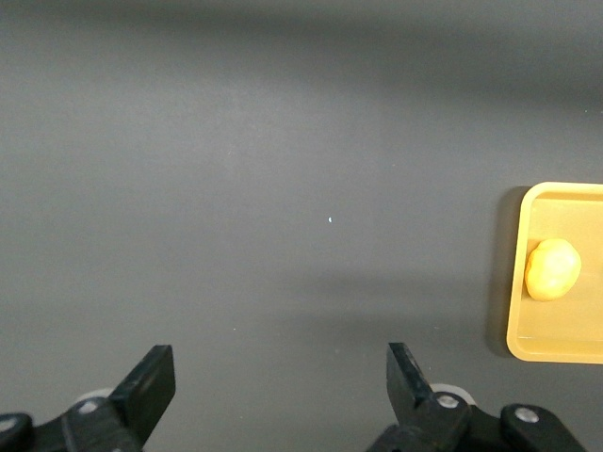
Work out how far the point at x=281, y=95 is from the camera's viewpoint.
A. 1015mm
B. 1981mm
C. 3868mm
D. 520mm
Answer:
D
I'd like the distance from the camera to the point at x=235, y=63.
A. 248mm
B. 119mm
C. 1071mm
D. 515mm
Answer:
D
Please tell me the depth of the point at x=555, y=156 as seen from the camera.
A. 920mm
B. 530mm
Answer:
B
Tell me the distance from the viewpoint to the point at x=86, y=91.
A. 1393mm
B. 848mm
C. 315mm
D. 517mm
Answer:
D
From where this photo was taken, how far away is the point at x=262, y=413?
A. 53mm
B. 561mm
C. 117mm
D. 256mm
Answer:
B
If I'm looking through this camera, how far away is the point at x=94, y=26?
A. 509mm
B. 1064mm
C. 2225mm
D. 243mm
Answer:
A
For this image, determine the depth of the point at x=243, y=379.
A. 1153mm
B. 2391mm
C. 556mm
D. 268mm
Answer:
C
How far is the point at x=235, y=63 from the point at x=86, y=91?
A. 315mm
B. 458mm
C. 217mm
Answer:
C
